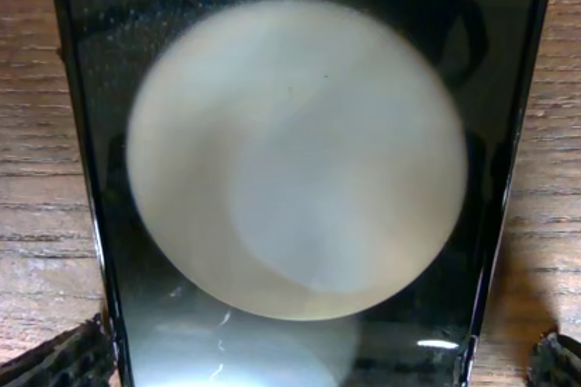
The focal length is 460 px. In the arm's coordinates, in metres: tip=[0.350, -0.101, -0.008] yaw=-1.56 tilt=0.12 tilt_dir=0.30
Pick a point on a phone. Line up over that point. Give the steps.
Phone: pixel (351, 380)
Where the gripper would land: (327, 351)
Offset right in the image ≈ 0.005 m
Offset up in the image ≈ -0.008 m
Image right, in the arm's axes = (cos(yaw), sin(yaw)) = (cos(-1.56), sin(-1.56)) = (0.011, -1.000)
Image up, in the arm's axes = (-sin(yaw), cos(yaw)) = (1.000, 0.011)
Move = offset right × image right + offset up × image up = 0.005 × (0.011, -1.000) + (-0.008) × (1.000, 0.011) = (-0.008, -0.005) m
Goal = tip + move = (0.350, -0.101) + (-0.008, -0.005) = (0.342, -0.106) m
Length of the move = √((-0.008)² + (-0.005)²) = 0.009 m
Lined up to begin with (within 0.02 m)? 0.009 < 0.02, so yes
